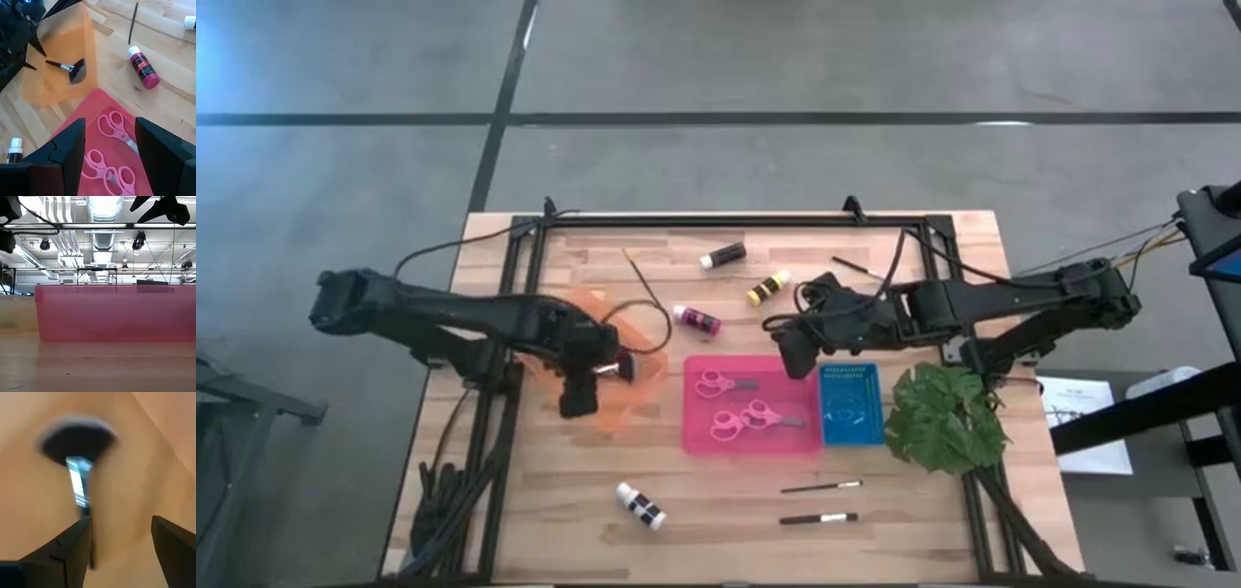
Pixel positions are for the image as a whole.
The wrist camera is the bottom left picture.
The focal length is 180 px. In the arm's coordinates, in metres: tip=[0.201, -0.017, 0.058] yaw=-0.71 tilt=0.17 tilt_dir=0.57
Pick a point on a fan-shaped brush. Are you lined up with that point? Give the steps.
Fan-shaped brush: pixel (76, 443)
Going straight down, the gripper lands at: (113, 497)
Error right in the image ≈ -0.036 m
Error up in the image ≈ 0.053 m
Image right, in the arm's axes = (cos(yaw), sin(yaw)) = (cos(-0.71), sin(-0.71)) = (0.758, -0.652)
Image up, in the arm's axes = (-sin(yaw), cos(yaw)) = (0.652, 0.758)
Move = error right × image right + error up × image up = -0.036 × (0.758, -0.652) + 0.053 × (0.652, 0.758) = (0.007, 0.064) m
Target = tip + move = (0.201, -0.017) + (0.007, 0.064) = (0.208, 0.047) m
Length of the move = √(0.007² + 0.064²) = 0.064 m
Lined up (within 0.02 m)? 0.064 ≥ 0.02, so no
